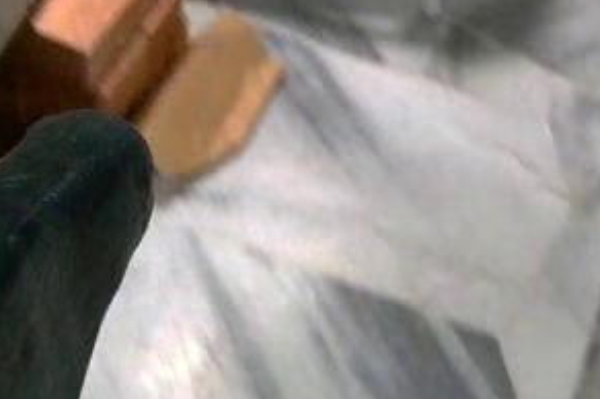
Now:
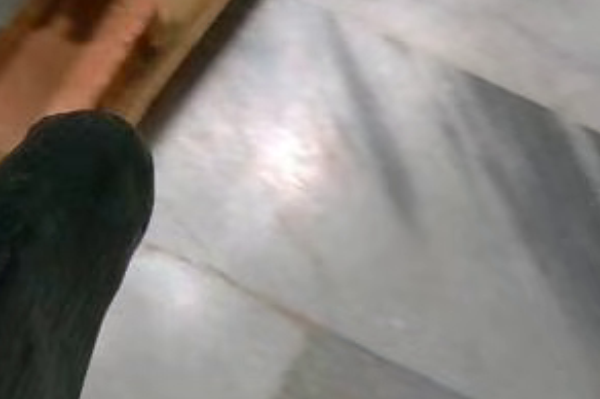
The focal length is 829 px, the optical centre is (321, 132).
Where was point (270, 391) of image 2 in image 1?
out of view
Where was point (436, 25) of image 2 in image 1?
[296, 234]
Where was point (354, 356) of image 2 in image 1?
out of view
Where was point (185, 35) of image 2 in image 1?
hidden
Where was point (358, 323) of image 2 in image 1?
out of view
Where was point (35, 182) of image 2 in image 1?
on the gripper
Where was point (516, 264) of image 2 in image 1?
out of view
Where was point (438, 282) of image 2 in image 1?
out of view
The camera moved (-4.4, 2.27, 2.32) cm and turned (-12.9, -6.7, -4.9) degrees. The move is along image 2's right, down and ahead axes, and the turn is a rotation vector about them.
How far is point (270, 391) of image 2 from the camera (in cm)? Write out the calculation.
In image 1: out of view, so can't triangulate
Depth by eye ≈ 74.7 cm
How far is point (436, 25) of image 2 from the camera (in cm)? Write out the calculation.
In image 1: (296, 234)
Lens distortion: small
Corrected for the turn = (296, 234) rotated by (12.9, 6.7, 4.9) degrees = (393, 48)
Shift in x = 393 − 436 = -43 px
Pixels from centre = 393 − 321 = 72 px
Depth = (focal length × move right − pixels from centre × move ahead) ÷ shift = (829 × (-4.4) − 72 × 2.32) ÷ (-43) = (-3647.6 − 167.04) ÷ (-43) = -3814.64 ÷ (-43) = 88.7 cm
